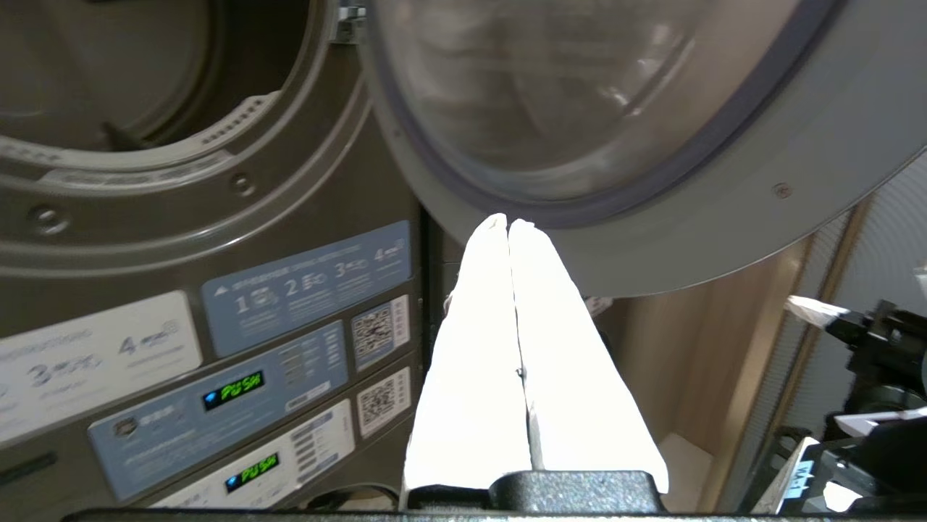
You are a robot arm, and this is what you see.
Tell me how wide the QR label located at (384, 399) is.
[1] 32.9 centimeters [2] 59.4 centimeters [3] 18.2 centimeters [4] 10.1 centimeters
[4]
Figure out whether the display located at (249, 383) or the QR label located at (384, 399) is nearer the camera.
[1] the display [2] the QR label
[1]
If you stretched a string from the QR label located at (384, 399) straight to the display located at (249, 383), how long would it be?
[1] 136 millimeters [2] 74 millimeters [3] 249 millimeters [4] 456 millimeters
[3]
